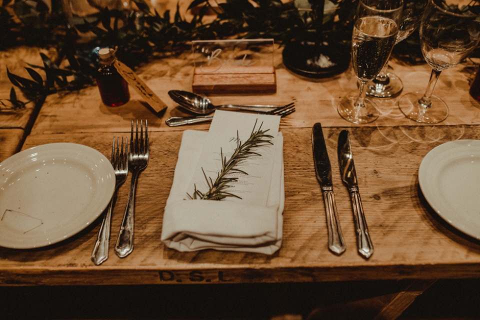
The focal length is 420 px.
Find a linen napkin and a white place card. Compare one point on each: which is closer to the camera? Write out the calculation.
Linen napkin: at (227, 211), depth ≈ 51.3 cm
White place card: at (227, 146), depth ≈ 62.0 cm
Comparison: 51.3 < 62.0
Closer to the camera: linen napkin
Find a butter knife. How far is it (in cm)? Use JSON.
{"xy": [326, 190], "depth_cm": 56.9}
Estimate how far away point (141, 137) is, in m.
0.639
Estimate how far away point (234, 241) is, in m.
0.503
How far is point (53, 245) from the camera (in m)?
0.522
